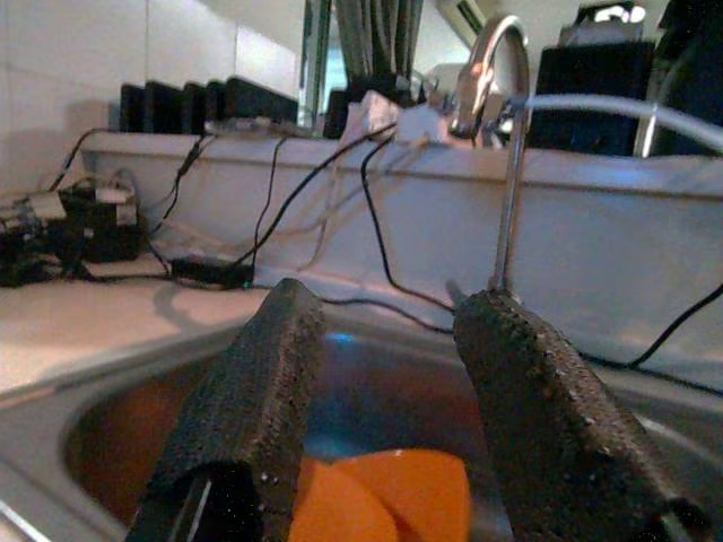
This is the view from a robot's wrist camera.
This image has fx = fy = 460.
distance from camera to the spot at pixel (364, 463): 45.5 cm
est. distance the spot at pixel (472, 71) to the spot at pixel (136, 165): 76.9 cm
far object the spot at pixel (547, 369) vs the spot at pixel (346, 344): The spot at pixel (346, 344)
camera range gap the spot at pixel (524, 61) over the spot at pixel (472, 71): 7.5 cm
